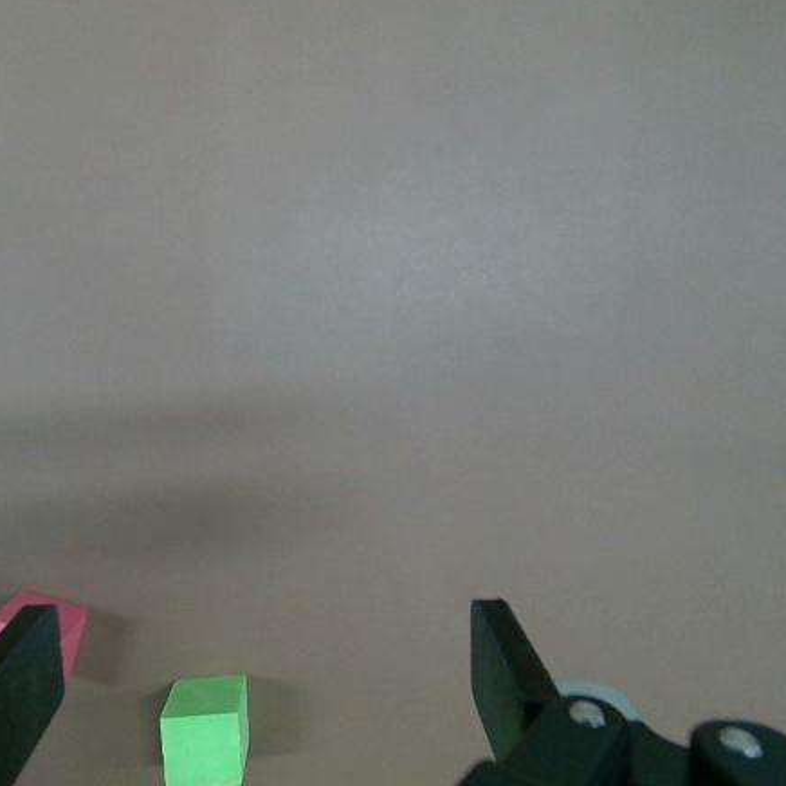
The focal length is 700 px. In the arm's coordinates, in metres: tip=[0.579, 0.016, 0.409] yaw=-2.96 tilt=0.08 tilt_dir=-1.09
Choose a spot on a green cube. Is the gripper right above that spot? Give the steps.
Green cube: at (204, 722)
Spot straight below the gripper: (309, 408)
Gap right in the picture ≈ -0.081 m
Gap up in the picture ≈ -0.231 m
Picture right, in the arm's axes = (cos(yaw), sin(yaw)) = (cos(-2.96), sin(-2.96)) = (-0.984, -0.181)
Picture up, in the arm's axes = (-sin(yaw), cos(yaw)) = (0.181, -0.984)
Move = gap right * picture right + gap up * picture up = -0.081 * (-0.984, -0.181) + (-0.231) * (0.181, -0.984) = (0.038, 0.242) m
Goal = tip + move = (0.579, 0.016) + (0.038, 0.242) = (0.617, 0.258) m
Distance to move = sqrt(0.038^2 + 0.242^2) = 0.245 m
Lined up (within 0.02 m)? 0.245 >= 0.02, so no
